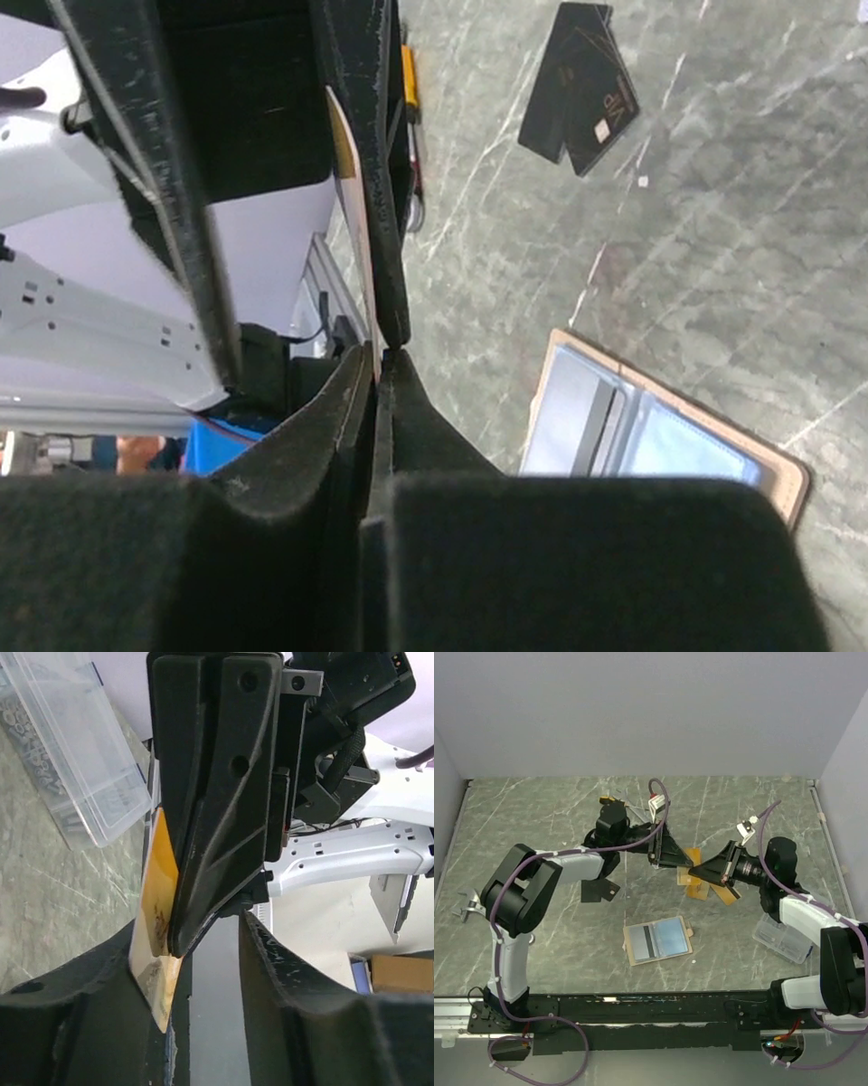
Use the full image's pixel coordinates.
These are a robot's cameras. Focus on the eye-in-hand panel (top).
Query: From the wrist camera, does the tan card holder seen at x=781, y=471 show up left or right of the gripper?
Result: right
Query: Which way is the black card seen at x=581, y=85, left or right of the gripper jaws?
Result: Right, I think.
Query: Is the gripper going to be short of the tan card holder seen at x=781, y=471 even after moving 4cm in the direction it points?
Result: no
